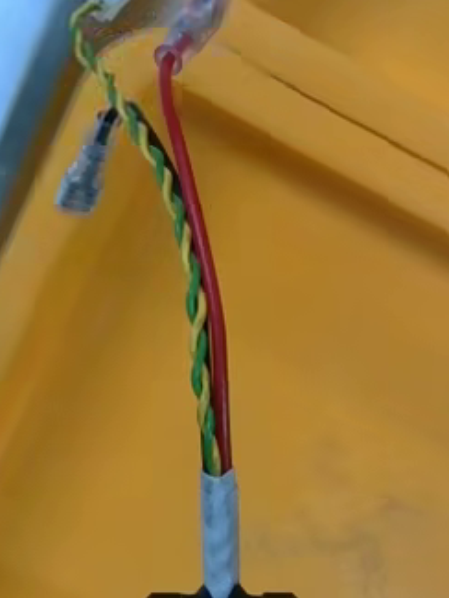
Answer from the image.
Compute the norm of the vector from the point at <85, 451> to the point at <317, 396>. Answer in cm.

The direct distance between the point at <85, 451> and the point at <317, 396> works out to 10.3 centimeters.

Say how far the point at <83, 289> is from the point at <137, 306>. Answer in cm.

Taking depth into account, the point at <83, 289> and the point at <137, 306> are 2.3 centimeters apart.

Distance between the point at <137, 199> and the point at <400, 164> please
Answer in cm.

The estimated distance from the point at <400, 164> to the point at <137, 199> is 11.4 centimeters.

